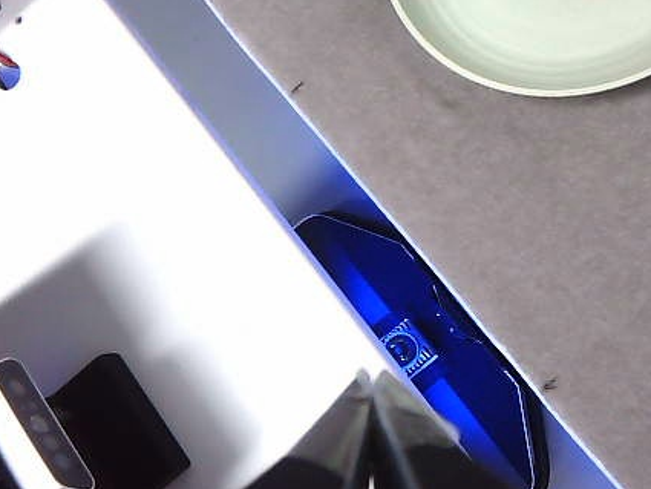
### camera to the white base plate seen at (71, 201) distance pls
Use centimetres. Just the number.
43.8

### ok so the point at (625, 428) and the point at (299, 193), which one is further away from the camera in this shot
point at (299, 193)

### Compute the depth of the point at (66, 45) in camera coordinates. Use centimetres. Just the number.
45.4

### Need depth of the point at (72, 298) from the camera. Use centimetres. Just the number.
43.0

### distance camera the point at (173, 239)
Use centimetres. Just the number.
41.4

### Quick one: depth of the point at (103, 246)? Use centimetres. Just the number.
42.8

### Give me the depth of the point at (150, 368). Use centimetres. Just the number.
40.9

